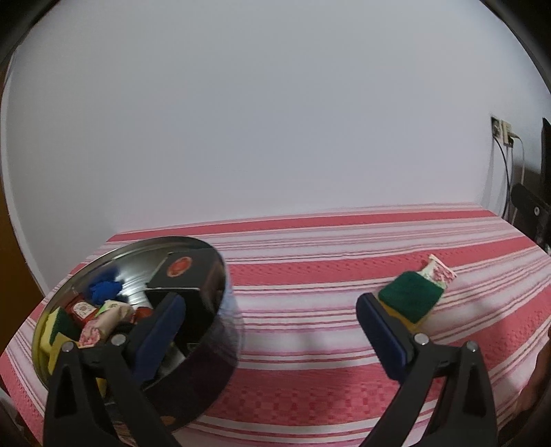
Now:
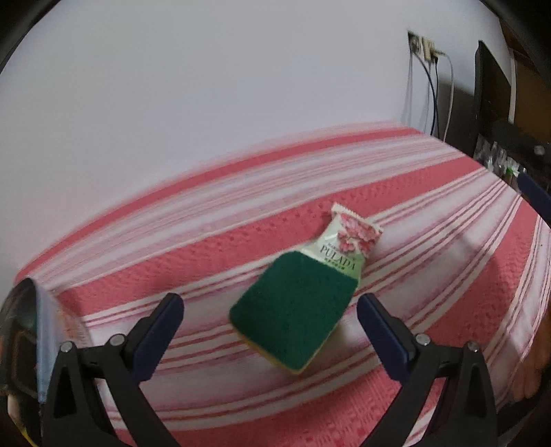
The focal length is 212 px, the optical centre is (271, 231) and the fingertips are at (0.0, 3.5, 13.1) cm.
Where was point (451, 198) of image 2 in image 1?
[506, 264]
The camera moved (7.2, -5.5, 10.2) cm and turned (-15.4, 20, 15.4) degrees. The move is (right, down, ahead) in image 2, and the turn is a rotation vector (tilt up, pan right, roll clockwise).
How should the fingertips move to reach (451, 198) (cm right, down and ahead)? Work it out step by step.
In image 1: (506, 264)
Lens distortion: too large to triangulate
Depth ≈ 19.1 cm
Right of the camera ≈ 22.7 cm
Down from the camera ≈ -4.2 cm
Offset = (right, down, depth) - fingertips = (22.7, -4.2, 19.1) - (0.0, 3.5, 13.1) = (22.7, -7.7, 6.0) cm
Between the fingers? no
